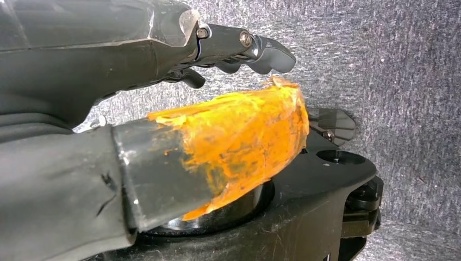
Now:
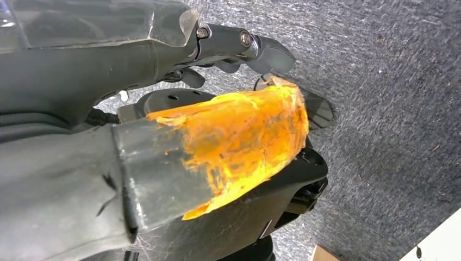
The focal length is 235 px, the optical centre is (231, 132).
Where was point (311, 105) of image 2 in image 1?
[327, 120]
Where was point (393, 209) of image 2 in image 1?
out of view
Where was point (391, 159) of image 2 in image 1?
[447, 145]
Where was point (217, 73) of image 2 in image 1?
hidden
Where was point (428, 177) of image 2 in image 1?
out of view
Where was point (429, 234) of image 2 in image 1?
out of view
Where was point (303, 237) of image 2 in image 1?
out of view
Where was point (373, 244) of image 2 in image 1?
out of view
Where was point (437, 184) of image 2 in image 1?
out of view
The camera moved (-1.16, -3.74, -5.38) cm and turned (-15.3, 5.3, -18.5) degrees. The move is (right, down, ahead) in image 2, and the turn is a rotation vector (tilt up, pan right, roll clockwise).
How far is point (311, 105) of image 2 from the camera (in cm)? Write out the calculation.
Match in image 1: (327, 120)
Lens distortion: small
Corrected for the turn = (327, 120) rotated by (15.3, -5.3, 18.5) degrees = (314, 86)
Parallax in y = 86 − 105 = -19 px
Pixels from centre = 86 − 132 = -46 px
Depth = (focal length × move down − pixels from centre × move ahead) / parallax = (235 × (-3.74) − (-46) × (-5.38)) / (-19) = (-878.9 − 247.48) / (-19) = -1126.38 / (-19) = 59.3 cm
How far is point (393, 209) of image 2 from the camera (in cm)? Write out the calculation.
Match in image 1: out of view, so can't triangulate
Depth by eye ≈ 58.5 cm
